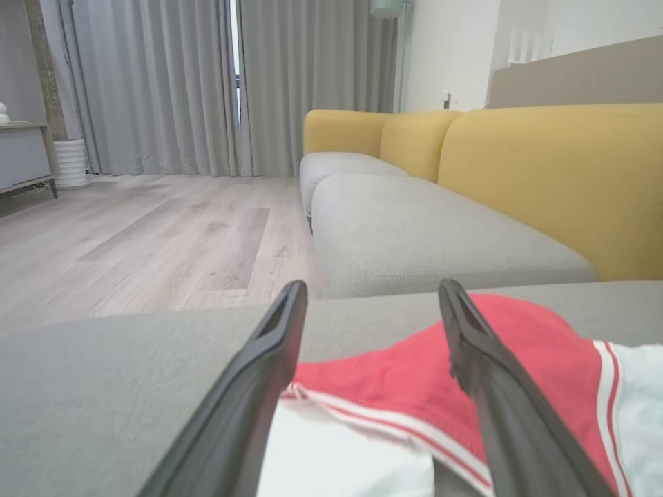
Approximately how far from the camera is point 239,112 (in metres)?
3.421

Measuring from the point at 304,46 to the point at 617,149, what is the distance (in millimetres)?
3210

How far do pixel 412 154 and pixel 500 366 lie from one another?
199.9 centimetres

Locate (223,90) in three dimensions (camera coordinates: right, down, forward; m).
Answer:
(-0.995, -1.476, 3.321)

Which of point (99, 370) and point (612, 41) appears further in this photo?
point (612, 41)

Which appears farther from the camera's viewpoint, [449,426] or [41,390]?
[41,390]

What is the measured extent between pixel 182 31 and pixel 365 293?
11.419 ft

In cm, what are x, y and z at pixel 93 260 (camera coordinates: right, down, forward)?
(-98.0, 5.2, 149.1)

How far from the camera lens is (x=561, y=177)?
0.830 metres

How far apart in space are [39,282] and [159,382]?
1.349m

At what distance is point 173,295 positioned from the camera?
1.225m

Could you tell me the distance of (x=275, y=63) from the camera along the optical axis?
3.299 metres

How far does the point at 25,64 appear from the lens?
8.389 ft

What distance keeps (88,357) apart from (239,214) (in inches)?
76.53

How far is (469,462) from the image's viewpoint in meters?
0.193

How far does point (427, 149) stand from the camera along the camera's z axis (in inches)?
67.88

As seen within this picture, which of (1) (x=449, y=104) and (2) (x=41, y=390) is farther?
(1) (x=449, y=104)

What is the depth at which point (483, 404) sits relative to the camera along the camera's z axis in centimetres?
7.0

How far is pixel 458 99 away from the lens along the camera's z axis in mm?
2064

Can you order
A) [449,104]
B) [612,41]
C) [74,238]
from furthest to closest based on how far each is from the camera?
1. [449,104]
2. [74,238]
3. [612,41]

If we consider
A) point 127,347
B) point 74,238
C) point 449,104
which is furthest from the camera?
point 449,104

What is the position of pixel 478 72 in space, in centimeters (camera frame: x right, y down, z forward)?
(81.4, -98.4, 182.3)

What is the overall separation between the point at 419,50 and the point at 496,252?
2636 millimetres
